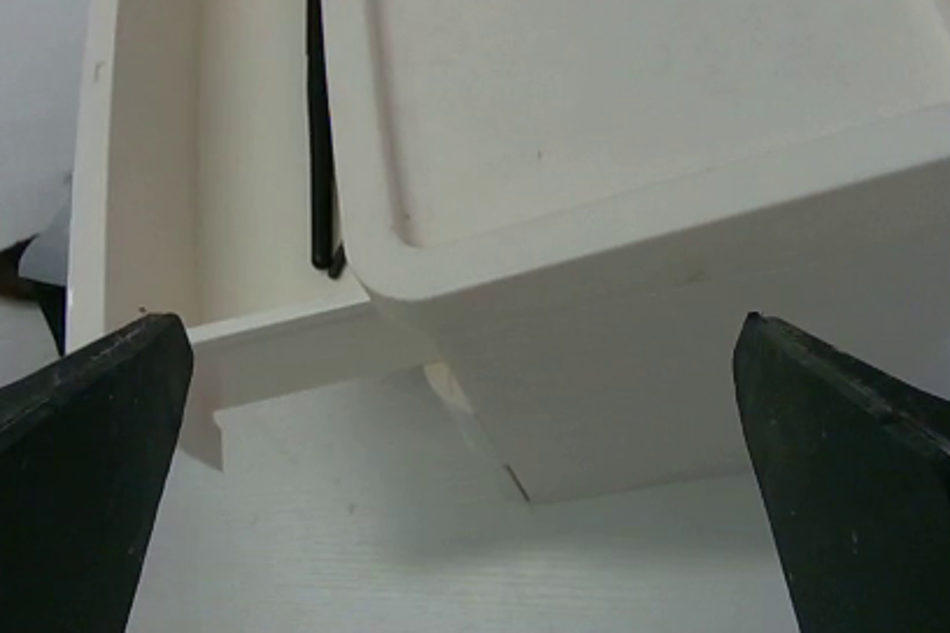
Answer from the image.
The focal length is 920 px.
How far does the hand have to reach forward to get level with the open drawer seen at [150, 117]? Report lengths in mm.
About 175 mm along the axis.
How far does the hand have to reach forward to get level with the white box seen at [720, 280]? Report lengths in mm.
About 65 mm along the axis.
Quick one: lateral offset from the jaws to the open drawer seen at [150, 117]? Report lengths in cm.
From here, 11.9 cm to the left.
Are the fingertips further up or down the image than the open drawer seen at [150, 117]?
The fingertips are further down in the image.
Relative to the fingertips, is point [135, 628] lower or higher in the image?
In the image, point [135, 628] appears lower than the fingertips.
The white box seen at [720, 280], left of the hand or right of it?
The white box seen at [720, 280]? right.
